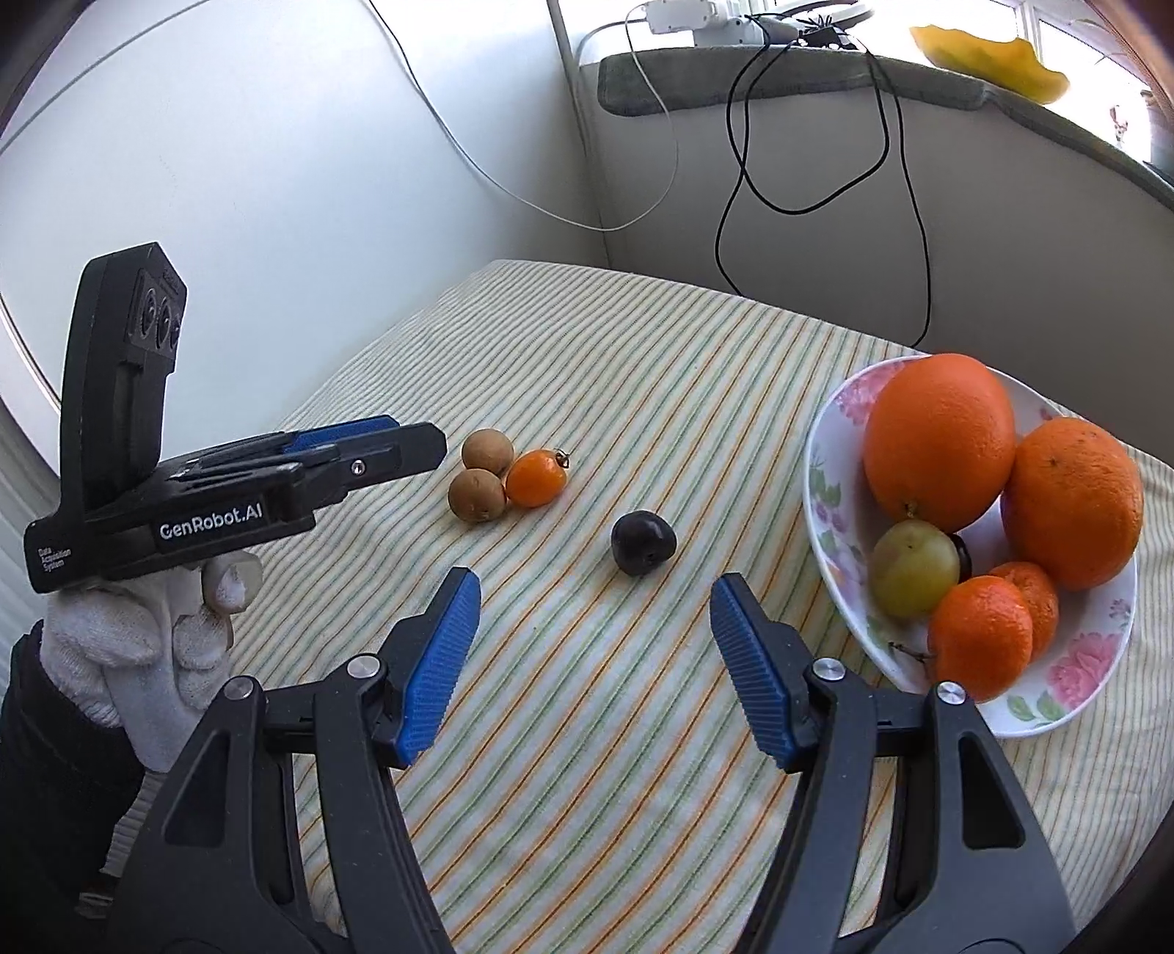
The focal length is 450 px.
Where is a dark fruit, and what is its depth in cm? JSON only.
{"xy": [642, 538], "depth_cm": 16.9}
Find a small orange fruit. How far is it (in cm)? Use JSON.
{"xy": [536, 478], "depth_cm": 20.4}
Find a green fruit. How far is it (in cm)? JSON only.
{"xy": [915, 568], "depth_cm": 10.9}
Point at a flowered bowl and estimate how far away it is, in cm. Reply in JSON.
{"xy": [845, 521], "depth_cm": 14.6}
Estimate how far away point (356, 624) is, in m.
0.183
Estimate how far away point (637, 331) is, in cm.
28.5
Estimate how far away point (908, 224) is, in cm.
31.3
